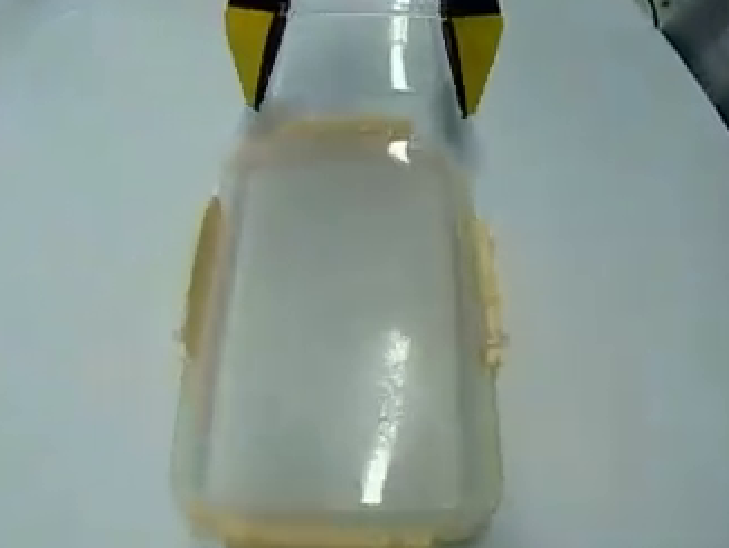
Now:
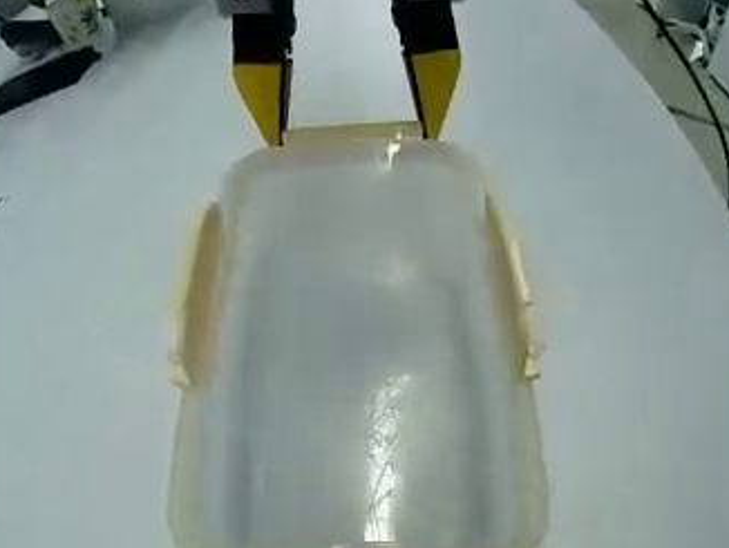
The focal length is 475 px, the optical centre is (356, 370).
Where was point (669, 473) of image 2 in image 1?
[592, 94]
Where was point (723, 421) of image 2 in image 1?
[637, 89]
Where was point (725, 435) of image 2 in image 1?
[640, 95]
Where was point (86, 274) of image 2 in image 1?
[163, 11]
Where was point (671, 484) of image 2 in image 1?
[595, 99]
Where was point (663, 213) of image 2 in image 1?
[589, 6]
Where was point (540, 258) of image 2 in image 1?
hidden
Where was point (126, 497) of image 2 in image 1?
[184, 83]
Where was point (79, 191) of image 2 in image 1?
out of view
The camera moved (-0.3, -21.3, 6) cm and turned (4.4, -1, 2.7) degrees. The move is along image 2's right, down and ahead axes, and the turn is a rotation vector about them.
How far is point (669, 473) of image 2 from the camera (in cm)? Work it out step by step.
In image 1: (592, 94)
Lens distortion: too large to triangulate
Estimated depth ≈ 18.8 cm
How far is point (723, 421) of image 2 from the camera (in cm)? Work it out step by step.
In image 1: (637, 89)
Lens distortion: too large to triangulate
Estimated depth ≈ 19.6 cm
